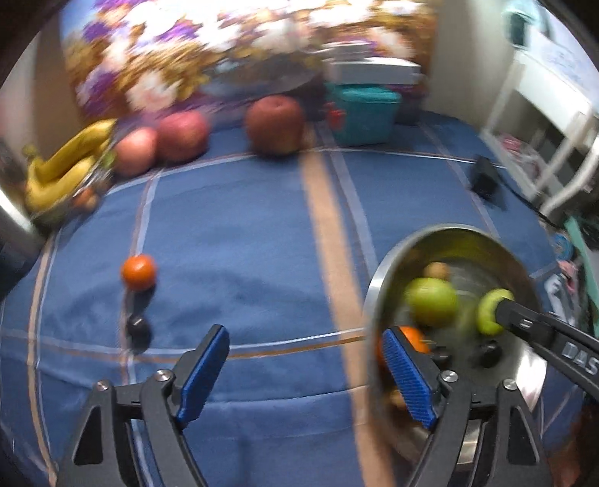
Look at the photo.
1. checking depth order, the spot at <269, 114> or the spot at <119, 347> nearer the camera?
The spot at <119, 347>.
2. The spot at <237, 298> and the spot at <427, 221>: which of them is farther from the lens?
The spot at <427, 221>.
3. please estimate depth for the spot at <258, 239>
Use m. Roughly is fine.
Approx. 0.22 metres.
